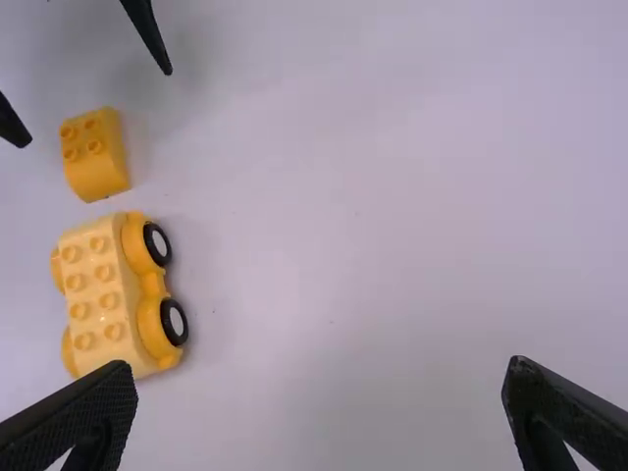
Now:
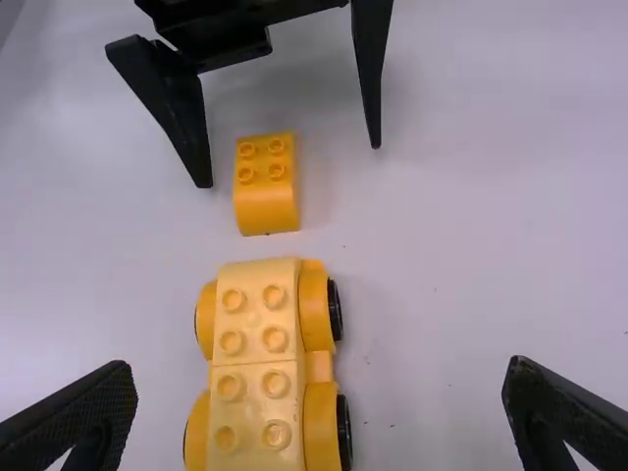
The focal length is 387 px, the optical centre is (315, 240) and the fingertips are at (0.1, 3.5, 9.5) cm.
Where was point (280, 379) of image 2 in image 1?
[112, 297]
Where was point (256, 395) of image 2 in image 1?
[97, 311]
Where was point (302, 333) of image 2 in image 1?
[130, 264]
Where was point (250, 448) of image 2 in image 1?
[99, 343]
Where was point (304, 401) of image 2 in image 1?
[137, 308]
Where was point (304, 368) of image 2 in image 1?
[138, 286]
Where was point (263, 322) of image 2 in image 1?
[94, 263]
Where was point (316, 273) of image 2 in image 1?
[135, 221]
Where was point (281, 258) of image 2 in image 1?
[105, 216]
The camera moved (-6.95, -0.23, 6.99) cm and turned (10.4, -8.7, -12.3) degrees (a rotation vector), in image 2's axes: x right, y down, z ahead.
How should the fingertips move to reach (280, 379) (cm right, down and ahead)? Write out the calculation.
In image 1: (112, 297)
Lens distortion: small
With the camera's turn undone = (112, 297) rotated by (-10.4, 8.7, 12.3) degrees = (162, 327)
Parallax in x = 162 − 280 = -118 px
Pixels from centre = 162 − 315 = -153 px
Depth = (focal length × move right − pixels from centre × move ahead) / parallax = (387 × (-6.95) − (-153) × 6.99) / (-118) = (-2689.65 − (-1069.47)) / (-118) = -1620.18 / (-118) = 13.7 cm
Right of the camera = (x − centre x) × depth / focal length = (280 − 315) × 13.7 / 387 = -1.2 cm
Down from the camera = (y − centre y) × depth / focal length = (379 − 240) × 13.7 / 387 = 4.9 cm
Offset = (right, down, depth) − fingertips = (-1.2, 4.9, 13.7) − (0.1, 3.5, 9.5) = (-1.3, 1.4, 4.2) cm
Between the fingers? no
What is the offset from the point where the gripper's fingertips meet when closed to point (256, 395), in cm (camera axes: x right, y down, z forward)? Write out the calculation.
In image 1: (97, 311)
Lens distortion: small
With the camera's turn undone = (97, 311) rotated by (-10.4, 8.7, 12.3) degrees = (145, 337)
Parallax in x = 145 − 256 = -111 px
Pixels from centre = 145 − 315 = -170 px
Depth = (focal length × move right − pixels from centre × move ahead) / parallax = (387 × (-6.95) − (-170) × 6.99) / (-111) = (-2689.65 − (-1188.3)) / (-111) = -1501.35 / (-111) = 13.5 cm
Right of the camera = (x − centre x) × depth / focal length = (256 − 315) × 13.5 / 387 = -2.1 cm
Down from the camera = (y − centre y) × depth / focal length = (395 − 240) × 13.5 / 387 = 5.4 cm
Offset = (right, down, depth) − fingertips = (-2.1, 5.4, 13.5) − (0.1, 3.5, 9.5) = (-2.2, 1.9, 4.0) cm
Between the fingers? no
